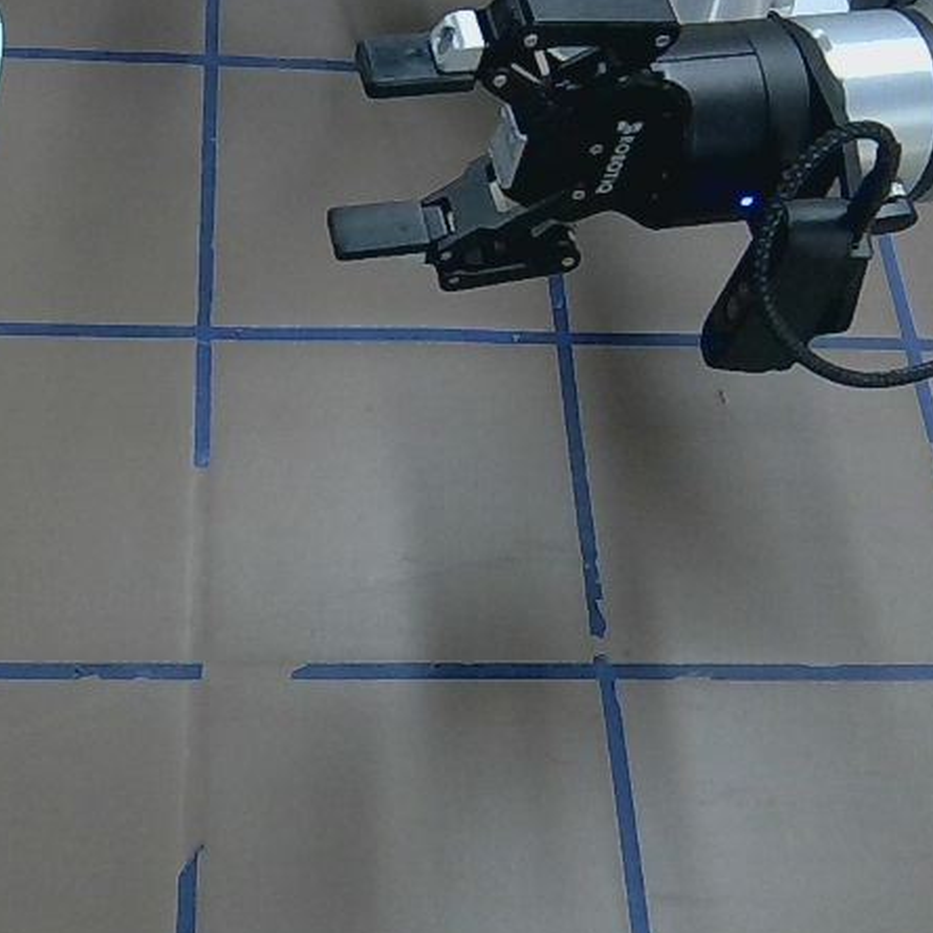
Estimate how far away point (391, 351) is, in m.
0.973
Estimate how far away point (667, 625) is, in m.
0.880
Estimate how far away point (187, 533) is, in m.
0.896
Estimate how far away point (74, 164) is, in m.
1.036
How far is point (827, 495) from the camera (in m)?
0.936
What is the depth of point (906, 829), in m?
0.826
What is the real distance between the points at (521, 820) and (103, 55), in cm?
63.4
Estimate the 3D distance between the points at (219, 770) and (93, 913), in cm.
10.3
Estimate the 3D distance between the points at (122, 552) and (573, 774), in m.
0.297
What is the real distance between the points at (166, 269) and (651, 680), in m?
0.417
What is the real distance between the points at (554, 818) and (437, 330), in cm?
33.6
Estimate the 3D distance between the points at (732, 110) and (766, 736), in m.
0.451
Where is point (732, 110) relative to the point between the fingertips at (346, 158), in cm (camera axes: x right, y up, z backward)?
13.7, 1.4, 1.3
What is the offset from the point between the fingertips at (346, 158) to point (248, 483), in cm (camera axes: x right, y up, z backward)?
-5.4, -12.6, -38.4
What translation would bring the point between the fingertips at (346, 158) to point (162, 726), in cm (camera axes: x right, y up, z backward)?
-9.9, -26.4, -30.3
